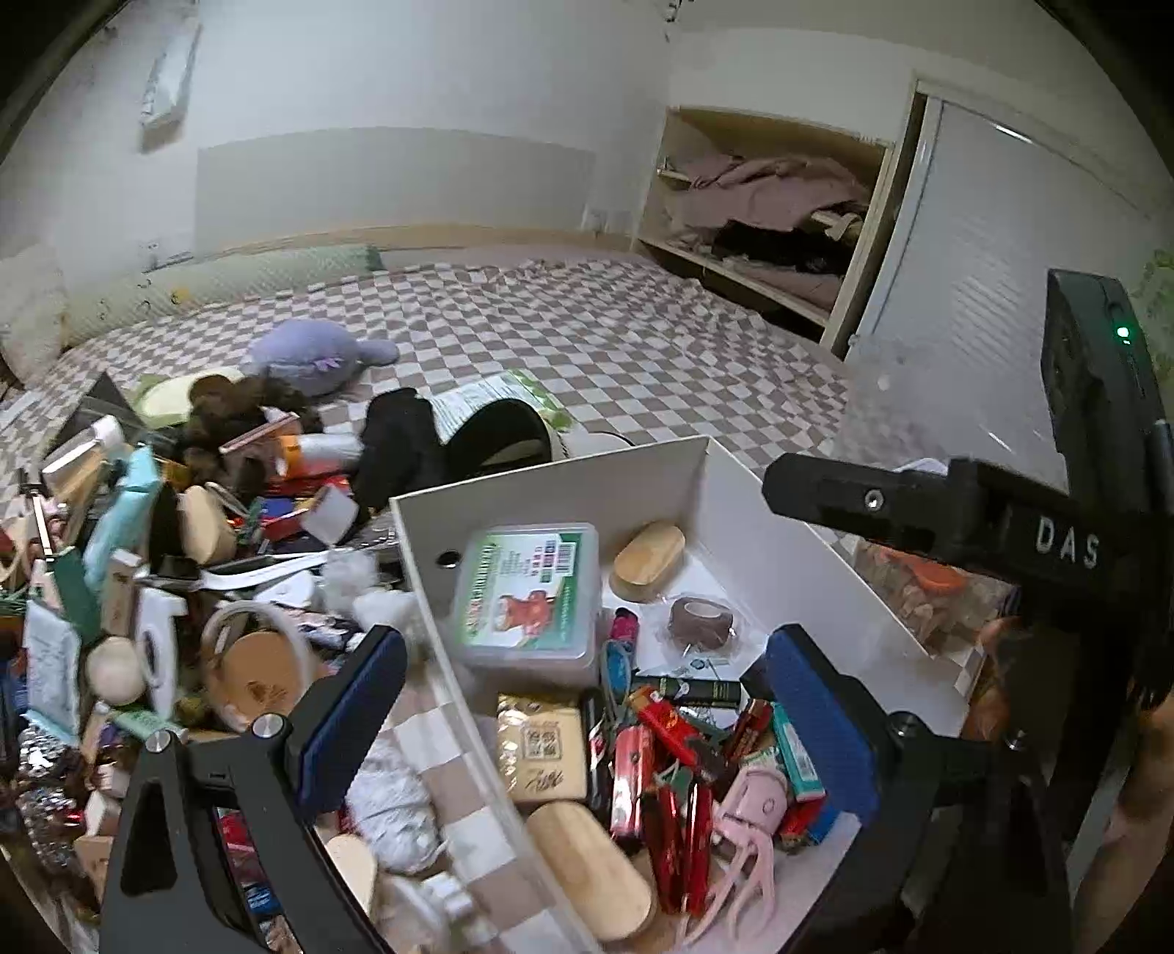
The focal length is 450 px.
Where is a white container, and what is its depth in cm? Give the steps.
Pixel: (523, 614)
Opposite edges: (453, 601), (599, 605)
Size in the image = √((599 − 453)² + (605 − 601)²) = 146 px
Actual size ≈ 9.0 cm
Distance = focal length × actual size / size in the image = 450 × 9.0 / 146 = 27.7 cm
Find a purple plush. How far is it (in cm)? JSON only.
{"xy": [315, 356], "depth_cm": 46.5}
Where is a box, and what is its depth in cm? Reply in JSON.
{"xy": [768, 564], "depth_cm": 34.0}
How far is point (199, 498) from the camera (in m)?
0.280
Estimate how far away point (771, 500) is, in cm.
13.0
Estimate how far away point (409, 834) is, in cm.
17.9
